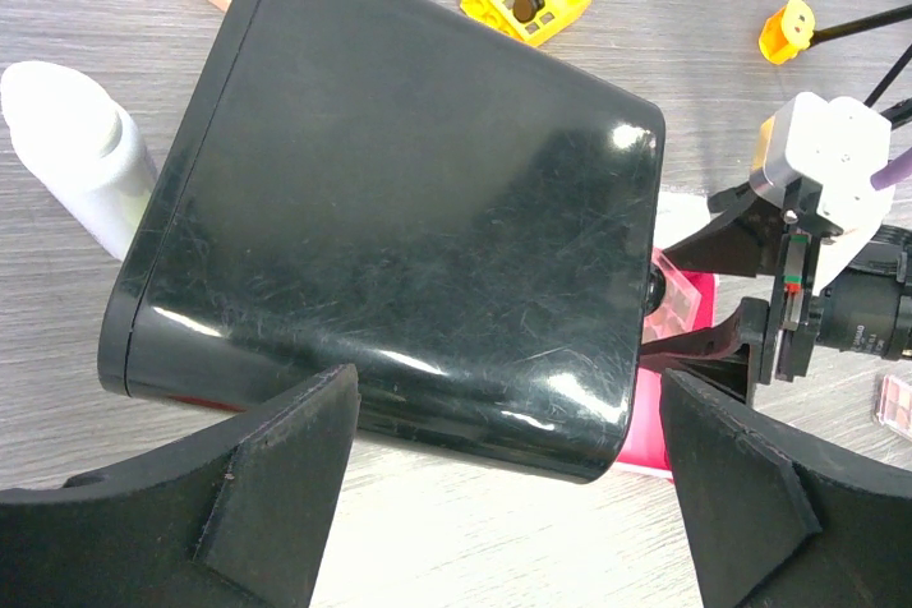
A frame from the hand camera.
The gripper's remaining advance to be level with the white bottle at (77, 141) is 10.6 centimetres.
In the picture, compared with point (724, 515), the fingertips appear higher.
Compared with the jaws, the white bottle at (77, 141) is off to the left.
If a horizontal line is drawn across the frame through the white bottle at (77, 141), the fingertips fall below it.
